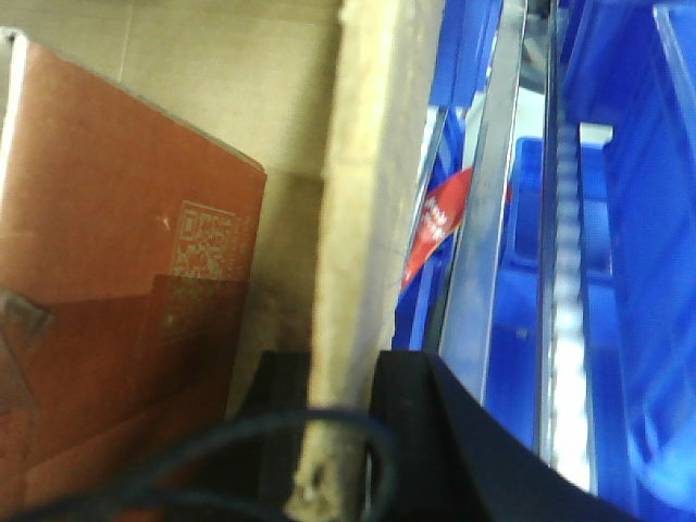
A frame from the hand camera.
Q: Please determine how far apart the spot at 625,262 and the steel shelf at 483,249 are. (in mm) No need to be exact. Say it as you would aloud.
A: one hundred twenty-five millimetres
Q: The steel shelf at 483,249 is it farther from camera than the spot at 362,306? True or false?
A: true
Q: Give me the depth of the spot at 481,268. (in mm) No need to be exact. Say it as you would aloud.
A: four hundred fifty-four millimetres
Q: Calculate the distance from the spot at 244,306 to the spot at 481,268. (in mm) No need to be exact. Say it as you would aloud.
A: two hundred forty-seven millimetres
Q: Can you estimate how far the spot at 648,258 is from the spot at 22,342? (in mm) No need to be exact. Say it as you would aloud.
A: four hundred thirty millimetres
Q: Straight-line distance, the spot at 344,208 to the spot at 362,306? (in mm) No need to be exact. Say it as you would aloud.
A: fifteen millimetres
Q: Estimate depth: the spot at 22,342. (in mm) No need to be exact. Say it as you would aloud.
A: one hundred twenty-one millimetres
